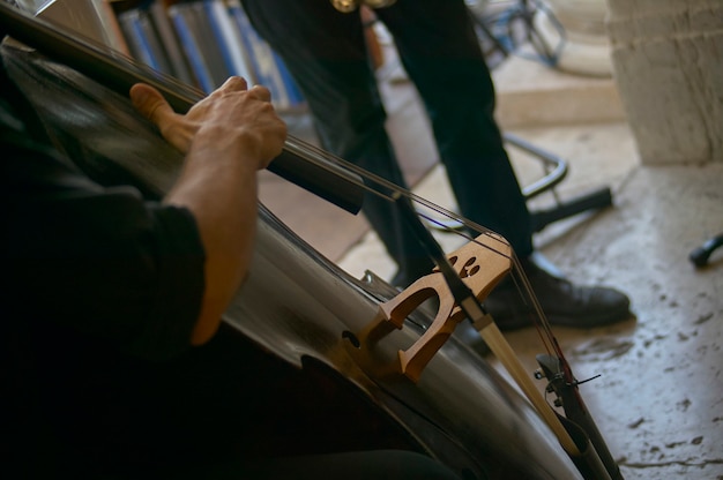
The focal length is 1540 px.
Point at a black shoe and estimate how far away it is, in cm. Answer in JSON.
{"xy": [556, 302], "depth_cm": 279.0}
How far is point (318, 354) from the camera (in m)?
1.68
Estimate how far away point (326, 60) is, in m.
2.75
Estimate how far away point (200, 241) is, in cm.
150.9
